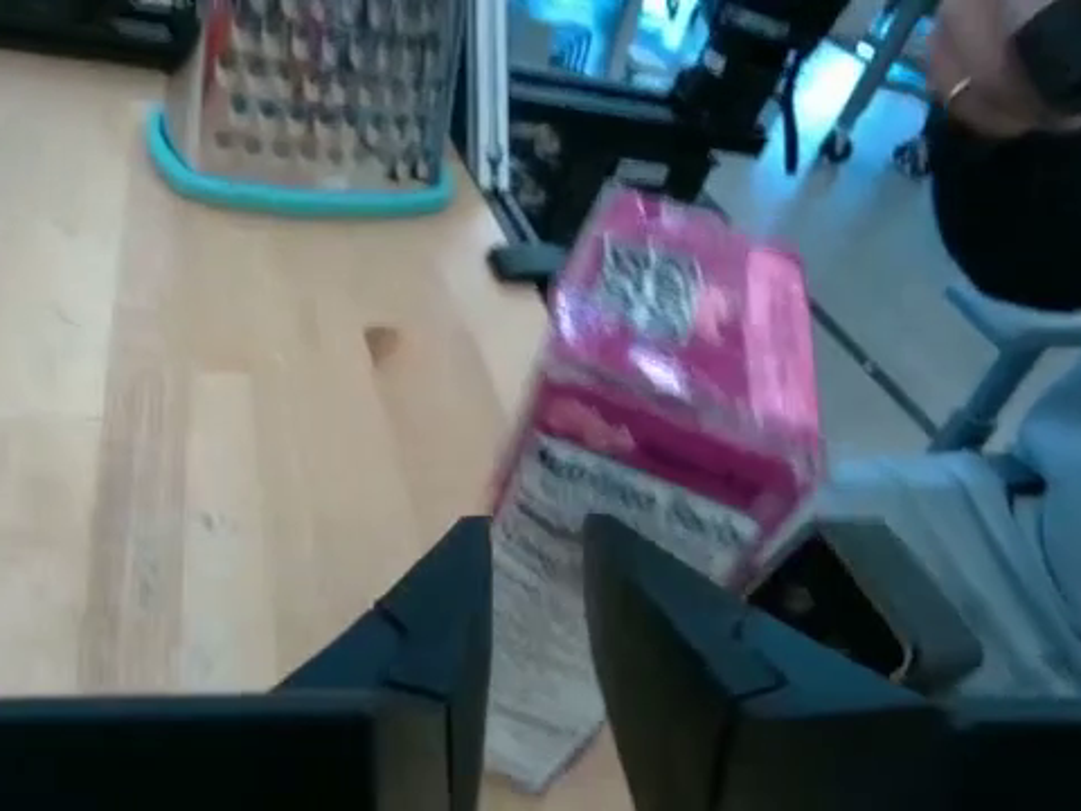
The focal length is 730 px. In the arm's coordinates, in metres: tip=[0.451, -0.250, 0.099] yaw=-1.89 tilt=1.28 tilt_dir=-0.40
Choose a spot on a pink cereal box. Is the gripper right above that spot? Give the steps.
Pink cereal box: at (669, 435)
Going straight down, the gripper lands: below the image
Error right in the image: about 0.016 m
Error up in the image: about 0.008 m
Image right, in the arm's axes = (cos(yaw), sin(yaw)) = (cos(-1.89), sin(-1.89)) = (-0.314, -0.949)
Image up, in the arm's axes = (-sin(yaw), cos(yaw)) = (0.949, -0.314)
Move = error right * image right + error up * image up = 0.016 * (-0.314, -0.949) + 0.008 * (0.949, -0.314) = (0.003, -0.018) m
Goal = tip + move = (0.451, -0.250) + (0.003, -0.018) = (0.454, -0.268) m
Distance to move = sqrt(0.003^2 + (-0.018)^2) = 0.018 m
Lined up (within 0.02 m)? 0.018 < 0.02, so yes
